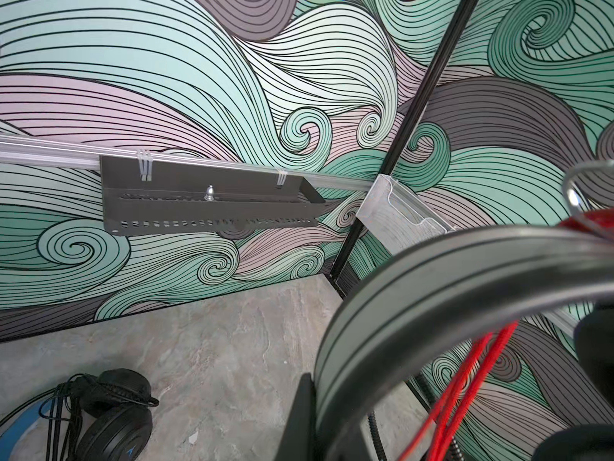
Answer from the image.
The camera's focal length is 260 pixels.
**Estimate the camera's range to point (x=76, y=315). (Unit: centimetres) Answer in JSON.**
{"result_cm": 60.3}

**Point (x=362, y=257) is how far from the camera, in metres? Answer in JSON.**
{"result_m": 0.960}

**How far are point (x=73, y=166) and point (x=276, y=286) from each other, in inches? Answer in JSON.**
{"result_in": 23.6}

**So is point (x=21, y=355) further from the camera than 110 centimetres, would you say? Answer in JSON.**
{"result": false}

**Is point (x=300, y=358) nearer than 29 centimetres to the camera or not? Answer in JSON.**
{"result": false}

